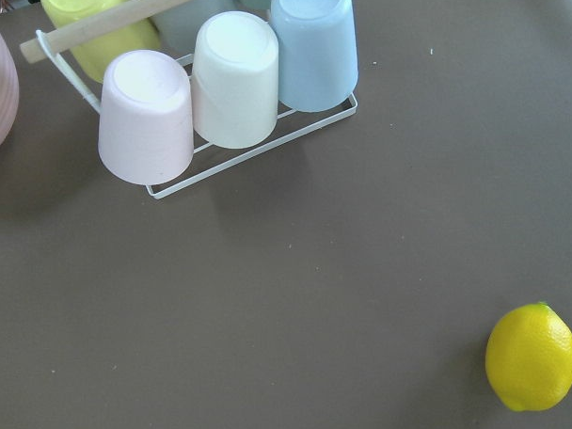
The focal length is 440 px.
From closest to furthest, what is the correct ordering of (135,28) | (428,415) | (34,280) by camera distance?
(135,28) < (428,415) < (34,280)

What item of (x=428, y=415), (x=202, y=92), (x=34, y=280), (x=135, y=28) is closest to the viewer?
(x=202, y=92)

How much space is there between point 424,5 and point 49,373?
54.2 cm

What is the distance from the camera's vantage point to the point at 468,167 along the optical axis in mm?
443

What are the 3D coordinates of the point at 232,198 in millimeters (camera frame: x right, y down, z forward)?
(-54, -17, 442)

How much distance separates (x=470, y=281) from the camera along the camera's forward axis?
0.418 metres

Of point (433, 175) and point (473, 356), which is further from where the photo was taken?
point (433, 175)

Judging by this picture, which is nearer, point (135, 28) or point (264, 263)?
point (135, 28)

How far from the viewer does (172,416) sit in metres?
0.398

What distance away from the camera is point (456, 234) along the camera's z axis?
0.428m

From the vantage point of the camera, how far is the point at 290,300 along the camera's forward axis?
418 millimetres

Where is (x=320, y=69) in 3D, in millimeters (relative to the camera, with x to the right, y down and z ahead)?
(26, -109, 330)

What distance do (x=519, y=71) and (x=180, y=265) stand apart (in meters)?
0.408

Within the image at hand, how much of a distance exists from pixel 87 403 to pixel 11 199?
8.56 inches

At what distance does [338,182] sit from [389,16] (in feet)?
0.659

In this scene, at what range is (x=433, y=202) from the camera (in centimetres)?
43.6

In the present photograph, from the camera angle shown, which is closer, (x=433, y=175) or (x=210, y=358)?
(x=210, y=358)

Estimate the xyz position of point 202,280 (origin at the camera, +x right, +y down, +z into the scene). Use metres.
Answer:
(-0.081, 0.064, 0.424)

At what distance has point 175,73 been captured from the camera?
11.95 inches

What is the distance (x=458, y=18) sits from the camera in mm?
482

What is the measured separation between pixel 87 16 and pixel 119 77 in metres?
0.062

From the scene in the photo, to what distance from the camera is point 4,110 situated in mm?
405

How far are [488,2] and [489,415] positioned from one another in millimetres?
428
